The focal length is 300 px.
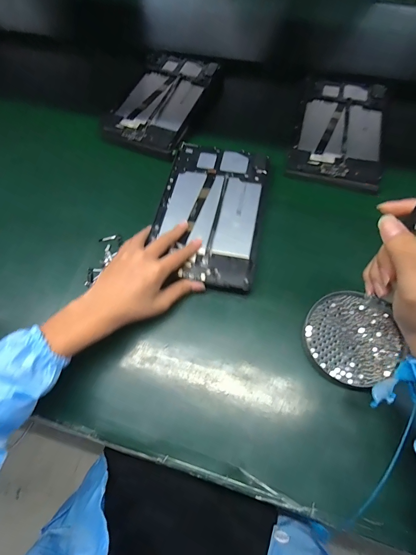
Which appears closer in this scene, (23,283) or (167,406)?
(167,406)

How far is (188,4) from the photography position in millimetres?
966

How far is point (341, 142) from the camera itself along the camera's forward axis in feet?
1.710

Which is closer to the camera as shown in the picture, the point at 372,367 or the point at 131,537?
the point at 372,367

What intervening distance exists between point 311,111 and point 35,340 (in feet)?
1.888

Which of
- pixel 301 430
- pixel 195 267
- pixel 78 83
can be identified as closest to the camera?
pixel 301 430

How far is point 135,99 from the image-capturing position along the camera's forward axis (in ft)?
1.912

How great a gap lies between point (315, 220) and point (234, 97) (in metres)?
0.317

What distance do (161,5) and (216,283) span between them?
1.062 m

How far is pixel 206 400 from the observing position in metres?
0.363

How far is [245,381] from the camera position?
0.369 m

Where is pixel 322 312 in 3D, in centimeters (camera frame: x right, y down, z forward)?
(14.6, 4.4, 38.9)

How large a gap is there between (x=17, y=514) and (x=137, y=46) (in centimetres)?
156.7

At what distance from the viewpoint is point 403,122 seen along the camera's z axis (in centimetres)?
84.8

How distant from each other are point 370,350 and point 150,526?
0.382 metres

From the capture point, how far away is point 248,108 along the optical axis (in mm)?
631

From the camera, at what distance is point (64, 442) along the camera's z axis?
3.358 feet

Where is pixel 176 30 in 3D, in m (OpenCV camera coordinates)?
(-0.105, -0.828, 1.024)

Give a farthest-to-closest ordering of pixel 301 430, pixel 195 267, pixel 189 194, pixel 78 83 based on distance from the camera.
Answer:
pixel 78 83
pixel 189 194
pixel 195 267
pixel 301 430

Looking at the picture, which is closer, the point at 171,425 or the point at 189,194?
the point at 171,425

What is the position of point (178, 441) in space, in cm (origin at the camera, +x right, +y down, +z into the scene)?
(-3.3, 18.7, 34.7)

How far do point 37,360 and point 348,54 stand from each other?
1.169 metres

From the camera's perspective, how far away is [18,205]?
24.87 inches
